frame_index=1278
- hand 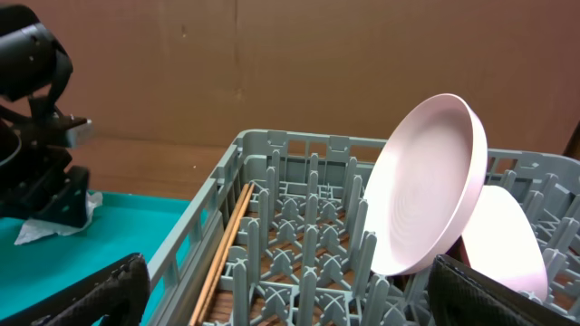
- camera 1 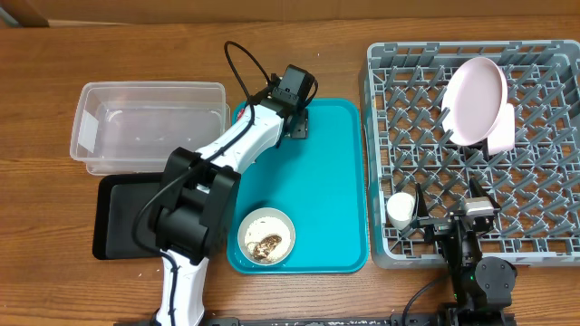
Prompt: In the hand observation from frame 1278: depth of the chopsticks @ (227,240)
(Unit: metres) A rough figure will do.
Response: It's about 0.33 meters away.

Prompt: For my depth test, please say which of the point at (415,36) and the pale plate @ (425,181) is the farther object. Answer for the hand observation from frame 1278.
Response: The point at (415,36) is farther.

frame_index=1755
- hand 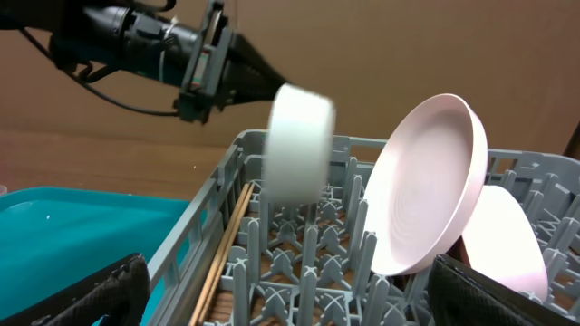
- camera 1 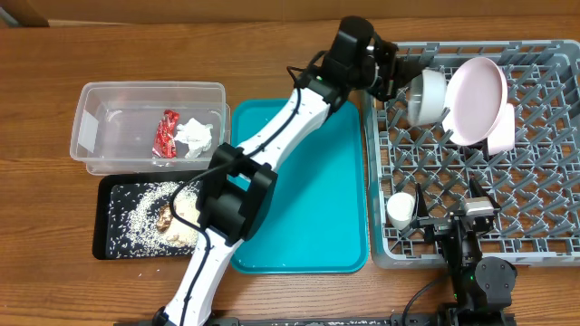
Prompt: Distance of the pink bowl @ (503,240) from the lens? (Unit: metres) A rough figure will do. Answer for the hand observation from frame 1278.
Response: Estimated at 0.21 meters.

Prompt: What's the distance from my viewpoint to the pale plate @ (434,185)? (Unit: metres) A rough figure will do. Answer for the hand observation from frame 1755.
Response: Approximately 0.27 meters.

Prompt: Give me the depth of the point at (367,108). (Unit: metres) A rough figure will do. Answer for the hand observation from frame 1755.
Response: Roughly 0.57 meters.

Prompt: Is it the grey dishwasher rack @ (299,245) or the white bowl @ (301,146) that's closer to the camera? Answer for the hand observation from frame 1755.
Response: I'd say the white bowl.

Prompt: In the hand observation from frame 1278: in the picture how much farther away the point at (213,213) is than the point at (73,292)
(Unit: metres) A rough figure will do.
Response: My estimate is 0.24 meters.

